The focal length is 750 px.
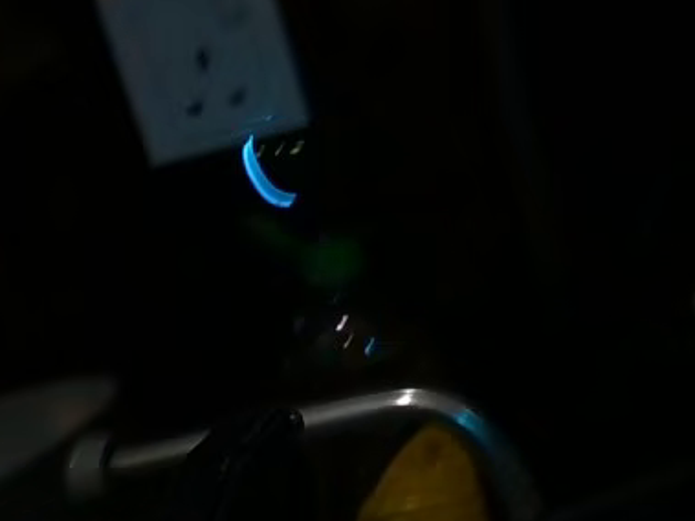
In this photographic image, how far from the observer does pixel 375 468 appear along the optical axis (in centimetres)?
35.8

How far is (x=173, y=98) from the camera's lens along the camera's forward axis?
0.380 m

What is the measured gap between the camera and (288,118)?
15.32 inches

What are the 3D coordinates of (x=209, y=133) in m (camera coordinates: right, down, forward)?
(-0.066, -0.062, 0.383)

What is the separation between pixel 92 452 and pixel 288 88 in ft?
0.777

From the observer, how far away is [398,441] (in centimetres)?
35.6

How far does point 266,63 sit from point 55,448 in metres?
0.241

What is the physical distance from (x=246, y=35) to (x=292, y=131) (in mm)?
50

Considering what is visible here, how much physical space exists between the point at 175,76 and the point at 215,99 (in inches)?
0.83

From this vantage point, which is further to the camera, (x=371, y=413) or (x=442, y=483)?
(x=442, y=483)

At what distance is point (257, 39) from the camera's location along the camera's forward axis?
1.262 feet

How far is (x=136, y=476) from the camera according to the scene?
7.80 inches

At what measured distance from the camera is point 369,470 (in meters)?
0.357

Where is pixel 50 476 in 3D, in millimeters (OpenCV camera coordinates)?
(-74, 55, 195)

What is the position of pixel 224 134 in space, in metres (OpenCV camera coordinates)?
(-0.059, -0.061, 0.384)

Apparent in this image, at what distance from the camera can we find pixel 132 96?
377 millimetres

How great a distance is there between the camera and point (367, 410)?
7.23 inches

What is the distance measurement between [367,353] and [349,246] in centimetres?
4.9

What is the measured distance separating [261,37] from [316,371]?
16.8 centimetres

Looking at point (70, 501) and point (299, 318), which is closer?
point (70, 501)
